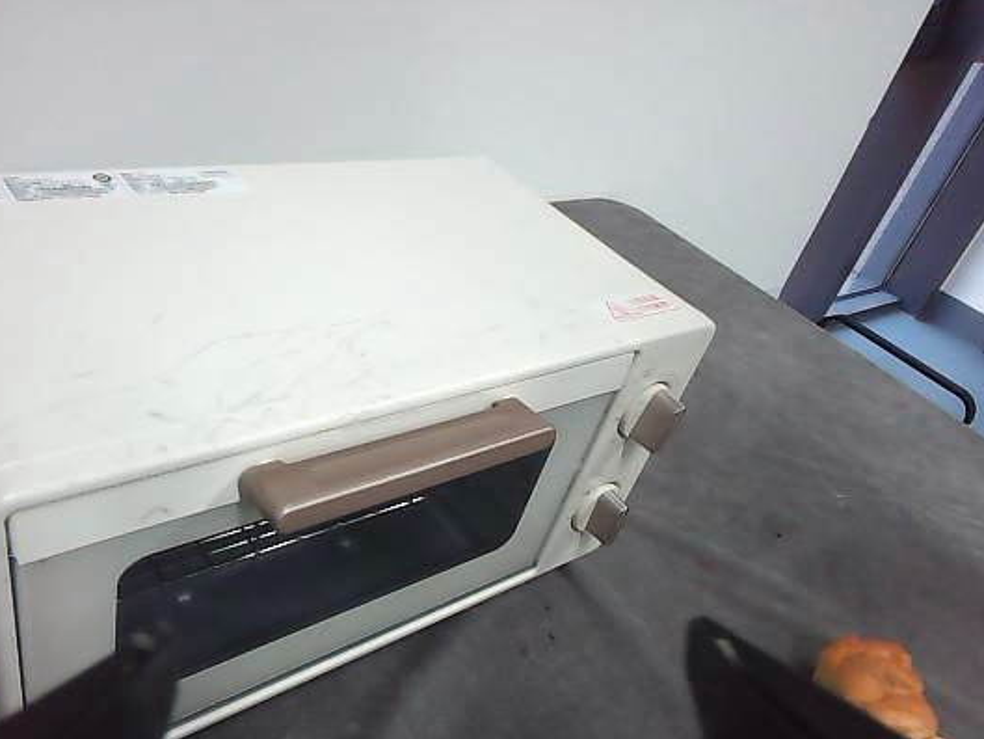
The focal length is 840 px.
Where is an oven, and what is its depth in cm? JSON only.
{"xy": [255, 388], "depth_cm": 30.6}
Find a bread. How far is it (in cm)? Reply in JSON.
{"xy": [884, 691], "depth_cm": 48.7}
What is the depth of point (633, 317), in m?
0.427
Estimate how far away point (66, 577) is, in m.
0.271
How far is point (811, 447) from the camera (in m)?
0.781
